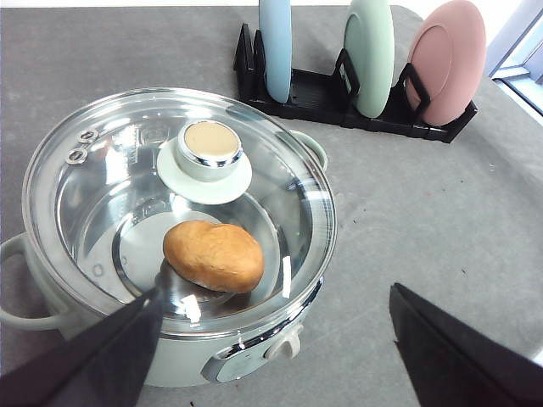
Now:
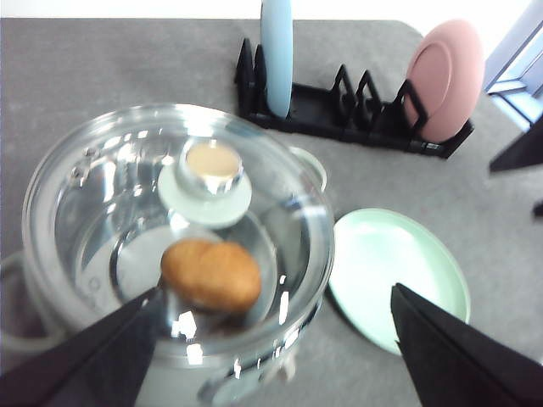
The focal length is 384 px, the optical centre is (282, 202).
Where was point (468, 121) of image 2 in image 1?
[471, 104]
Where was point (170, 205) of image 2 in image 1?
[171, 186]
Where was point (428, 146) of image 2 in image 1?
[431, 130]
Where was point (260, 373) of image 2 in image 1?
[264, 349]
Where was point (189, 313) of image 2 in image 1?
[192, 296]
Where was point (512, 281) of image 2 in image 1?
[516, 263]
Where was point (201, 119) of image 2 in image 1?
[200, 102]
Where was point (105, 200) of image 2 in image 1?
[106, 184]
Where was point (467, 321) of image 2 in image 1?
[472, 302]
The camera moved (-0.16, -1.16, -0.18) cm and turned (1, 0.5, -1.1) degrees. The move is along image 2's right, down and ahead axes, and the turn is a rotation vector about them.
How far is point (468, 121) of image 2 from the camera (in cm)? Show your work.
Same point in image 1: (471, 104)
Lens distortion: small
Without the rotation = (471, 104) rotated by (-1, -0.5, 1.1) degrees = (468, 115)
Disparity in y = 115 - 121 = -6 px, too small to triangulate
Depth ≈ 67.8 cm
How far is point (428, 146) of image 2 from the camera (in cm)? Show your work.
Same point in image 1: (431, 130)
Lens distortion: small
Without the rotation = (431, 130) rotated by (-1, -0.5, 1.1) degrees = (428, 140)
Disparity in y = 140 - 146 = -6 px, too small to triangulate
Depth ≈ 71.0 cm
